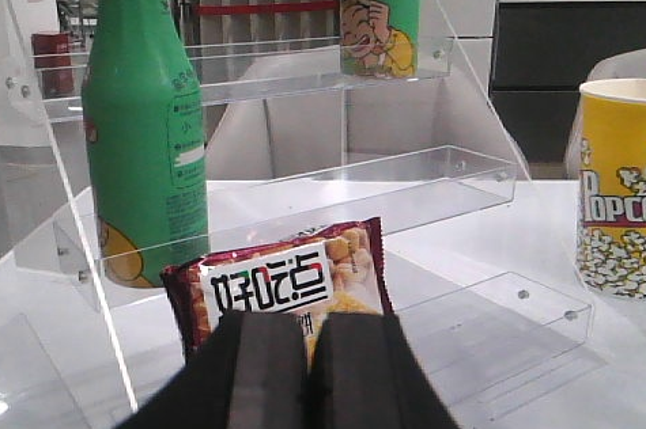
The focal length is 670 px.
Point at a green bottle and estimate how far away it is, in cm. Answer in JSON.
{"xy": [142, 118], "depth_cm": 35.3}
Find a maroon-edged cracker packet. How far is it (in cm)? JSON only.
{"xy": [284, 287], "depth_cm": 37.3}
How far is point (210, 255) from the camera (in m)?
0.364
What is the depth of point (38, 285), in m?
0.629
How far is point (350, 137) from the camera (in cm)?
112.0
